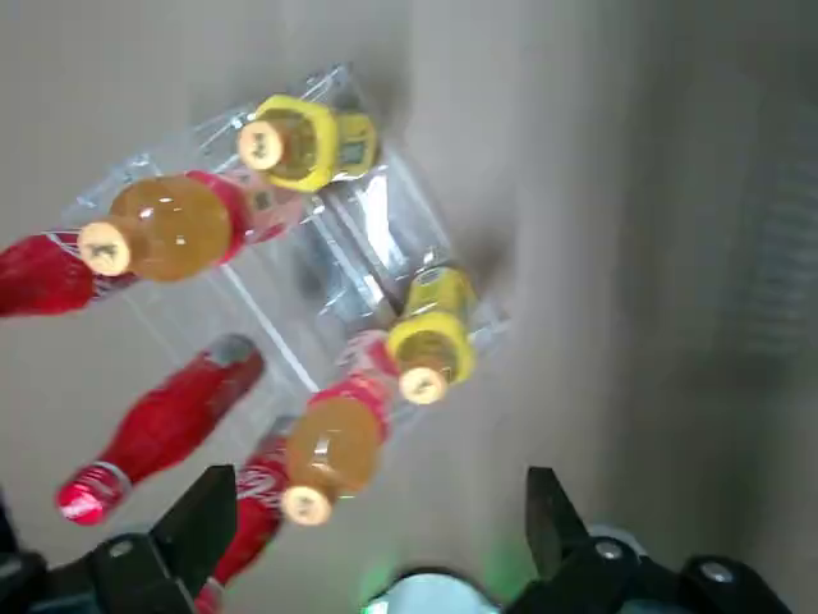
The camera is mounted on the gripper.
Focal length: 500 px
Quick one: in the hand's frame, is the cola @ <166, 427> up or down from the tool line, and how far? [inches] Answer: It's 1.6 in down in the gripper's frame.
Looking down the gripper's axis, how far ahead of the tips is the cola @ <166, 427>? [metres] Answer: I'd say 0.150 m.
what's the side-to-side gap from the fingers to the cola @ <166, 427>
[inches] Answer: Estimate: 5.9 in to the left.
